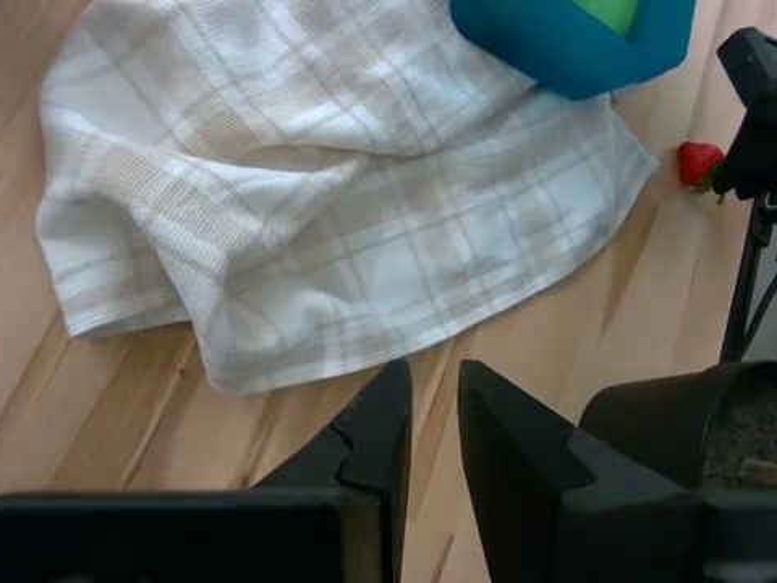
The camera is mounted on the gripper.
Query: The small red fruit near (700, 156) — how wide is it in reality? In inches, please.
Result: 1.1 inches or so.
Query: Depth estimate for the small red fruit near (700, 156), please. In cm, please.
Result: Roughly 39.4 centimetres.
